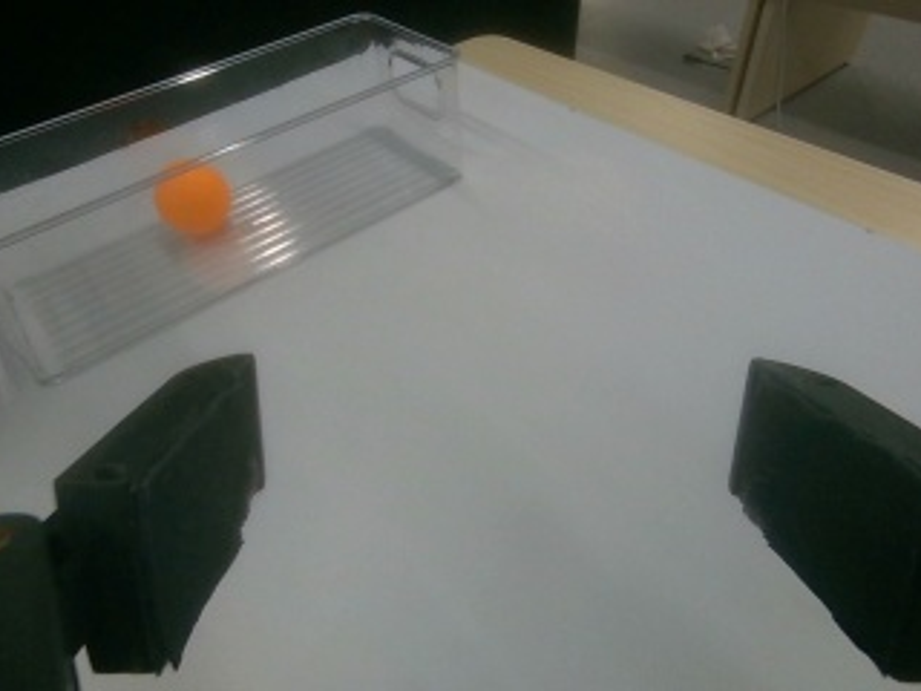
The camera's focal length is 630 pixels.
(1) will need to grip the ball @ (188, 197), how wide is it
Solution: 3.4 centimeters
